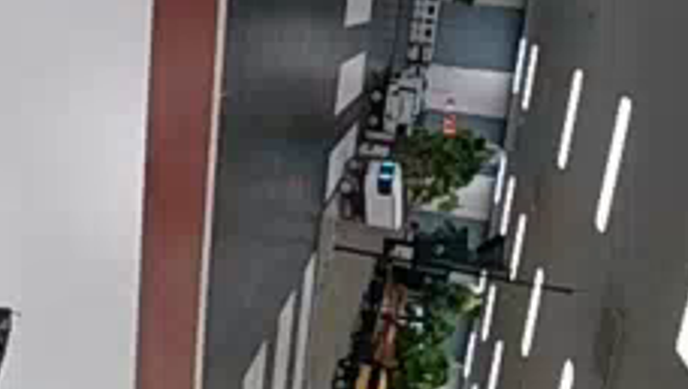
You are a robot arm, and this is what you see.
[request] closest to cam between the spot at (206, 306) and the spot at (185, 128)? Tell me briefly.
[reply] The closer one is the spot at (185, 128).
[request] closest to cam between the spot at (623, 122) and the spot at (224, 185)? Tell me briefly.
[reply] The closer one is the spot at (224, 185).
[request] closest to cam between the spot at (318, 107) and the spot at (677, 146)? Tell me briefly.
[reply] The closer one is the spot at (677, 146).
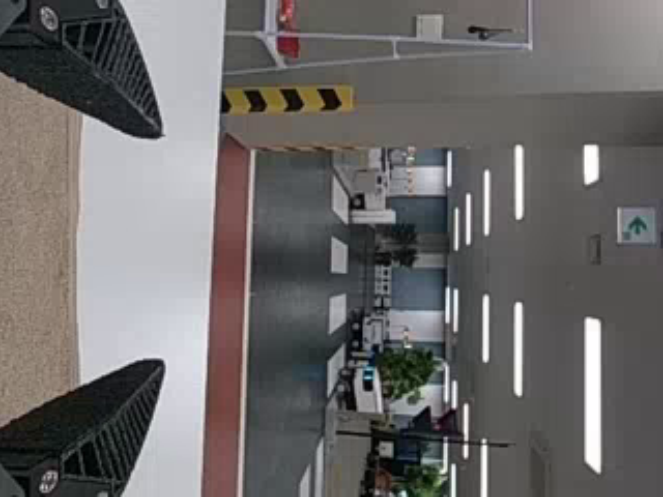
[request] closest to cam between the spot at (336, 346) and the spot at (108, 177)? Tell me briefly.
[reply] The closer one is the spot at (108, 177).
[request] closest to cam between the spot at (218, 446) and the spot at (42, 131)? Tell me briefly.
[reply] The closer one is the spot at (42, 131).
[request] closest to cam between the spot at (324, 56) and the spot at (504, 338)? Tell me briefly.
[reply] The closer one is the spot at (324, 56).
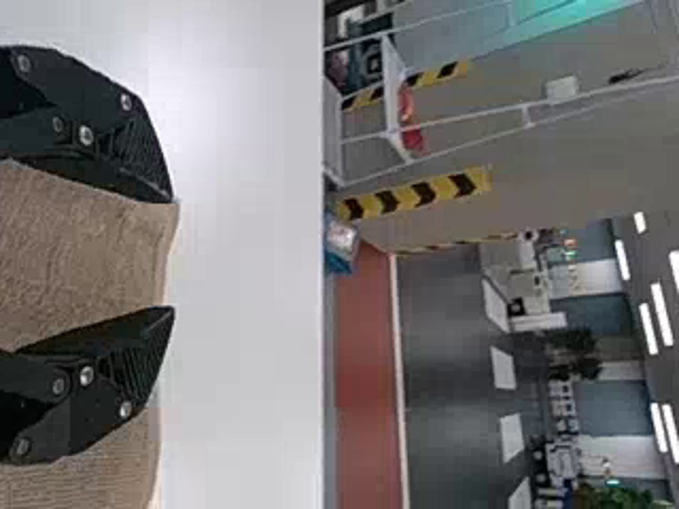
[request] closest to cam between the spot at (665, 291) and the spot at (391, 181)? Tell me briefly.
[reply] The closer one is the spot at (391, 181).
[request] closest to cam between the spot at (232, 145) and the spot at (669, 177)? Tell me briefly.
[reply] The closer one is the spot at (232, 145).
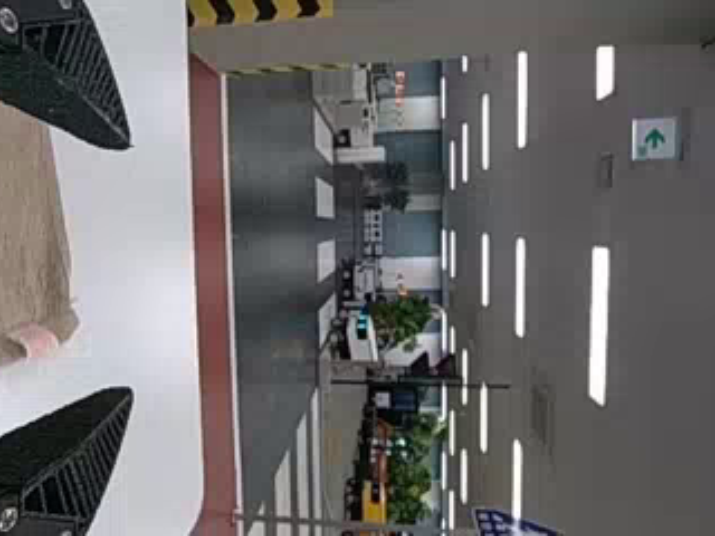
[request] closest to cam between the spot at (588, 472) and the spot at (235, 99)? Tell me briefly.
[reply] The closer one is the spot at (235, 99).
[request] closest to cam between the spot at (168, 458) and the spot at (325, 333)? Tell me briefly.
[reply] The closer one is the spot at (168, 458).
